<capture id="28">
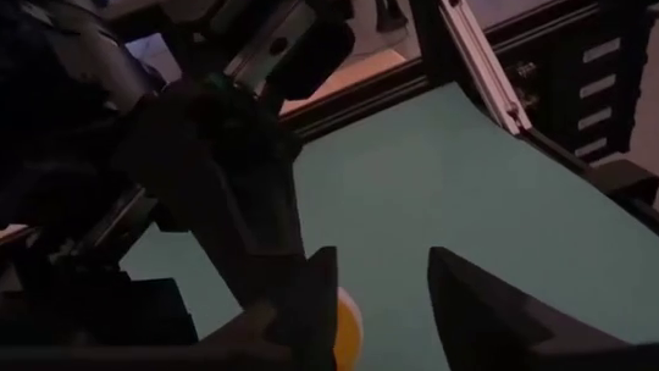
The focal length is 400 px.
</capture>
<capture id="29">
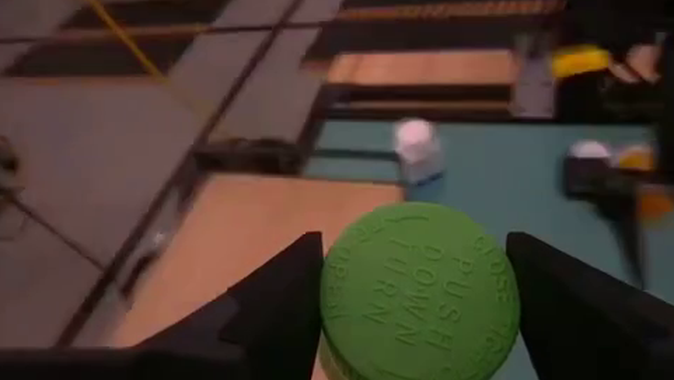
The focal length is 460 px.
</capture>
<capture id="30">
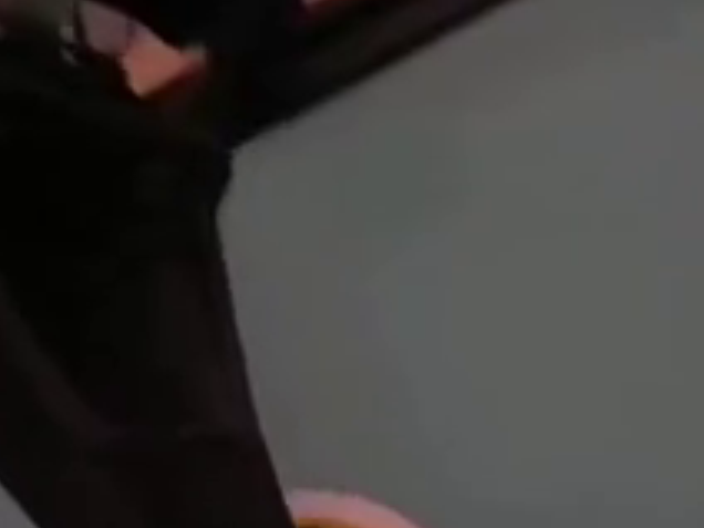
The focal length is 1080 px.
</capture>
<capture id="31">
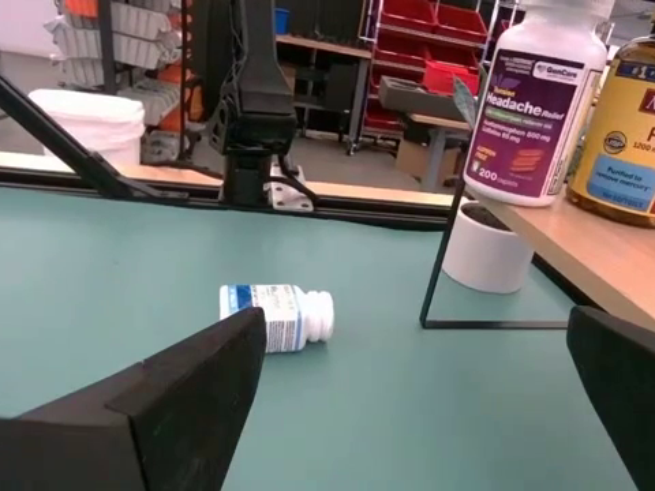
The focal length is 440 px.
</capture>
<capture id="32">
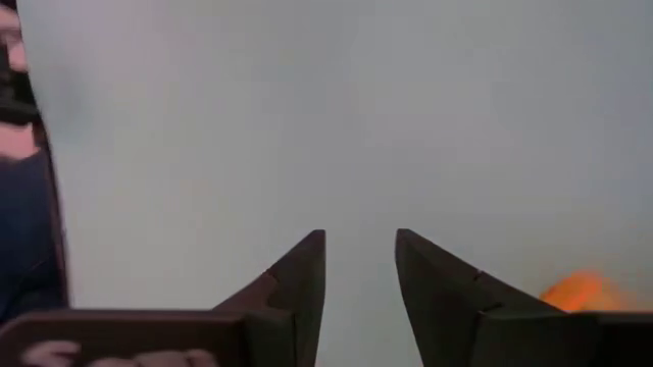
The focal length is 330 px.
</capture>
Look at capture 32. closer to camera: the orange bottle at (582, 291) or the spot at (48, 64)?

the orange bottle at (582, 291)

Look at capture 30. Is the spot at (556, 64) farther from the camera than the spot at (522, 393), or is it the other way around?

the spot at (556, 64)

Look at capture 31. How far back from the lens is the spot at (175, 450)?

about 0.071 metres

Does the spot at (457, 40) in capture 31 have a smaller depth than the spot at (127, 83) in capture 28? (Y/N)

N

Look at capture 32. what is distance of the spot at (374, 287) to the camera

about 0.185 metres

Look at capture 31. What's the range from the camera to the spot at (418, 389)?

about 0.320 metres

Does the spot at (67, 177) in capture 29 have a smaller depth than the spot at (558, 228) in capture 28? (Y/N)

N

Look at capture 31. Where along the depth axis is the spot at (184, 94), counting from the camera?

about 2.892 metres

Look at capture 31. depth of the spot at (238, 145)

about 0.521 metres

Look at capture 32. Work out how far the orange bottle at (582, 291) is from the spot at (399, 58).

about 0.154 metres

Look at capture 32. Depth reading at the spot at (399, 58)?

about 0.198 metres

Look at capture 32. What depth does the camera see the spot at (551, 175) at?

about 0.165 metres

